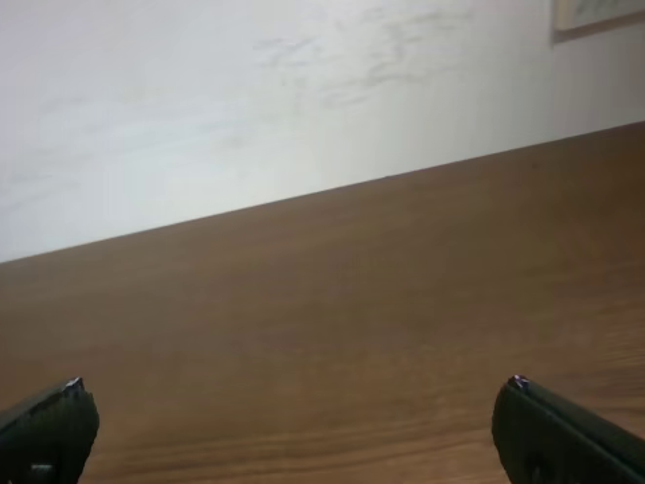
- How far is the wooden side board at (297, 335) from where the picture was taken? Answer in a sentence.
- Measured from the camera, the wooden side board is 37.4 centimeters away.
